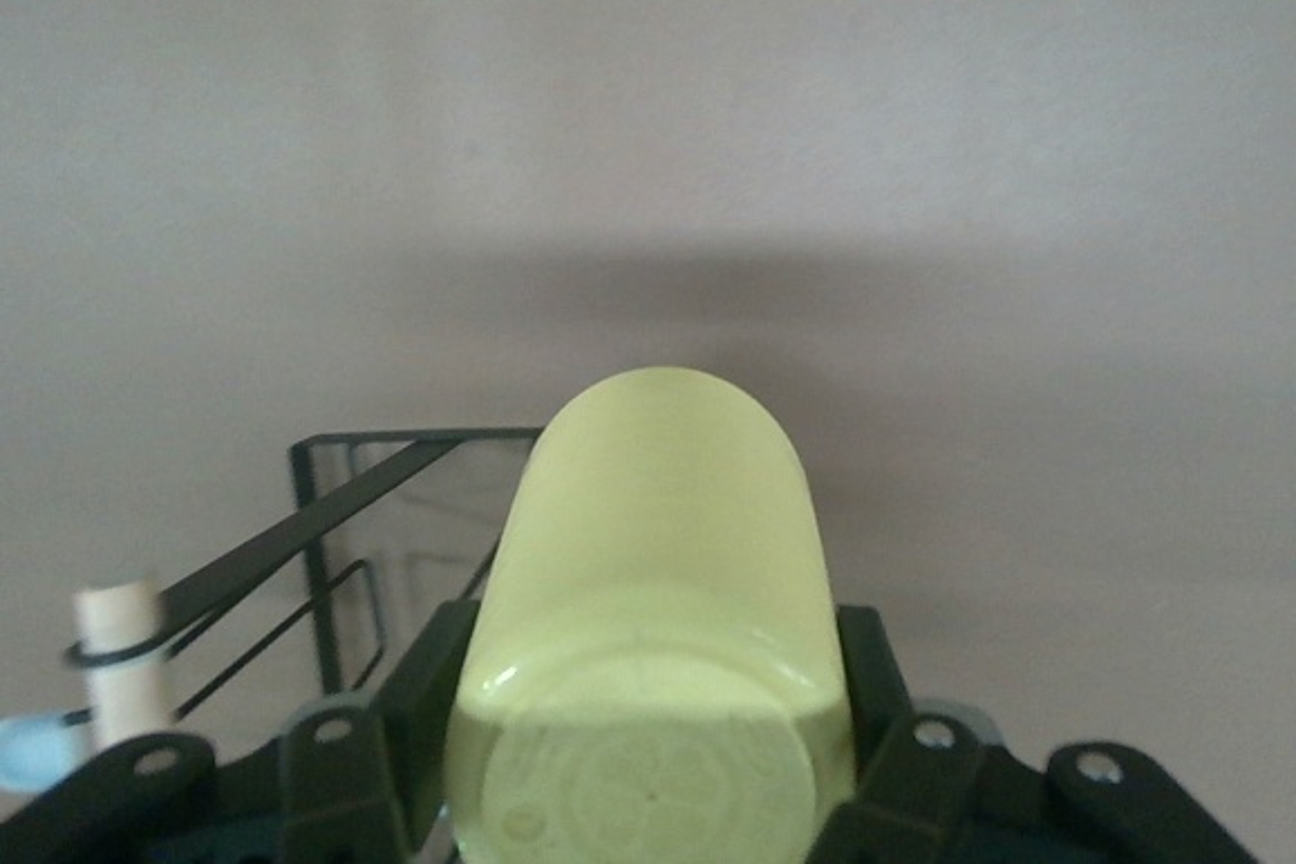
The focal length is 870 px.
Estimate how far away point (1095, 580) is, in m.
0.331
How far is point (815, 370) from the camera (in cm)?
33.2
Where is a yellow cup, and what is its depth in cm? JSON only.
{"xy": [654, 717], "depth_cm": 10.8}
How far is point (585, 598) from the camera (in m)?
0.112
